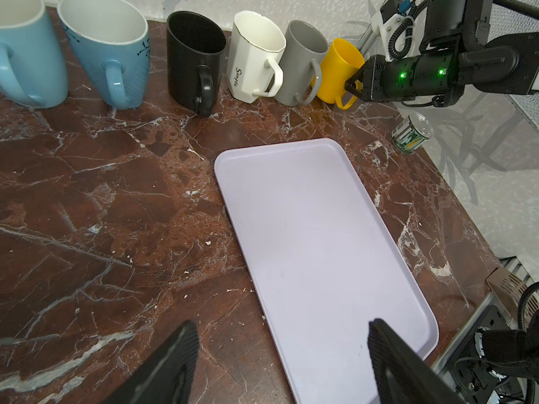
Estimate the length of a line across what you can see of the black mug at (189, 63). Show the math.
True size ≈ 7.8 cm
Edges: (167, 63), (222, 63)
Apparent size = 222 - 167 = 55 px
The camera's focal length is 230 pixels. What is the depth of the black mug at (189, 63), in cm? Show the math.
Distance from the camera = focal length * true size / apparent size = 230 * 7.8 / 55 = 32.6 cm
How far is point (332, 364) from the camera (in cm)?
29.6
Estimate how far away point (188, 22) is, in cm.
33.2
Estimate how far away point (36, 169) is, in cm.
25.9
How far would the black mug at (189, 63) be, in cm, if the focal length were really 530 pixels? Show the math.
Distance from the camera = focal length * true size / apparent size = 530 * 7.8 / 55 = 75.2 cm
